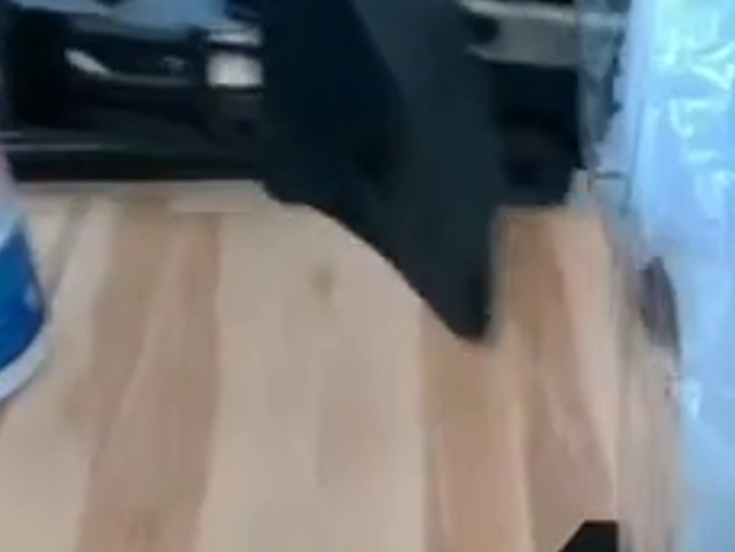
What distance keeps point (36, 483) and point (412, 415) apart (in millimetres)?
155

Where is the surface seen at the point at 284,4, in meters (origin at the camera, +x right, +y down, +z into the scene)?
(-0.011, -0.040, 0.167)

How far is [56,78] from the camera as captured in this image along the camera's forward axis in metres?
0.197

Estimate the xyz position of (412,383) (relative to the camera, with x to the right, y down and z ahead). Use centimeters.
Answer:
(2.2, 4.9, 48.0)

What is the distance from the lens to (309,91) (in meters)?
0.172

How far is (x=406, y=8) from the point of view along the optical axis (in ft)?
0.488

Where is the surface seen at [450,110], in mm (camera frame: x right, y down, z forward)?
(11, -21, 136)

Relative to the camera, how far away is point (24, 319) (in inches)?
18.95

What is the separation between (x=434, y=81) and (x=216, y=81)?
0.224 ft

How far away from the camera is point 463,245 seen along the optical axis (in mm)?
123

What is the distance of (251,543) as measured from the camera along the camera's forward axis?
1.352 feet

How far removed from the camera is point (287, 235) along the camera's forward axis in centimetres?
57.6

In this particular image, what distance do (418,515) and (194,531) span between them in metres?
0.088

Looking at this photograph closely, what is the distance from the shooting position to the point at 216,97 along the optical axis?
7.87 inches

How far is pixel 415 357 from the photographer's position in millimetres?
492

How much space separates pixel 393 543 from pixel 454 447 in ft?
0.186

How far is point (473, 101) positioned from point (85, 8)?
0.079m
